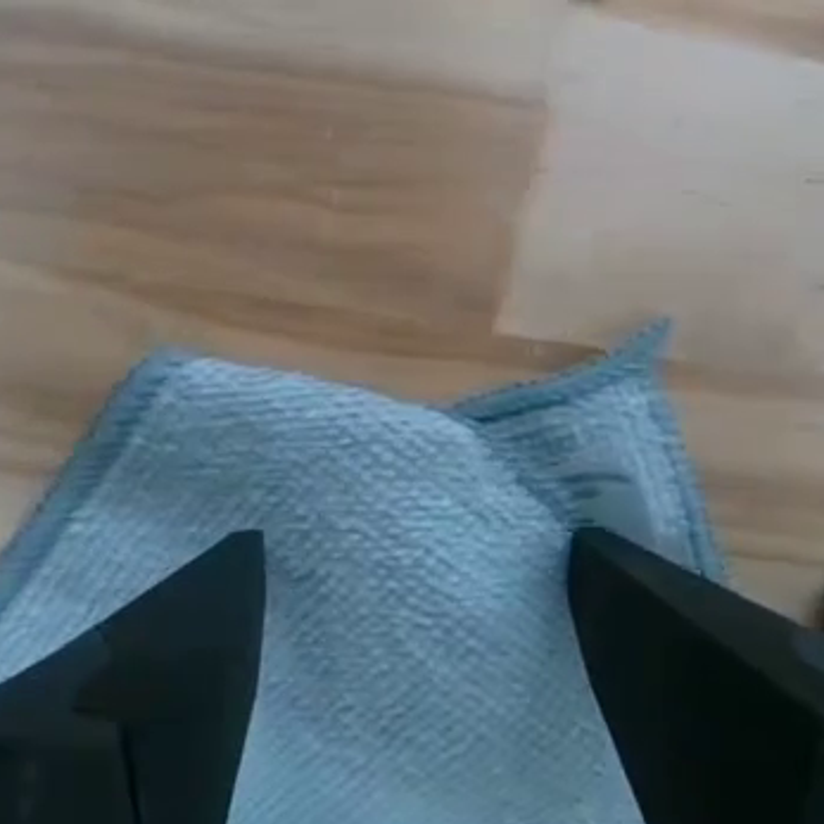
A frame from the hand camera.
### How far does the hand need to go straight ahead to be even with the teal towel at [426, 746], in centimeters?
0.7

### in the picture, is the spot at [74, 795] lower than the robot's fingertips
Yes

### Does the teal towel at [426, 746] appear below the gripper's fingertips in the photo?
Yes

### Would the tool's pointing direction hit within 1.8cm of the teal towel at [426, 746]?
No

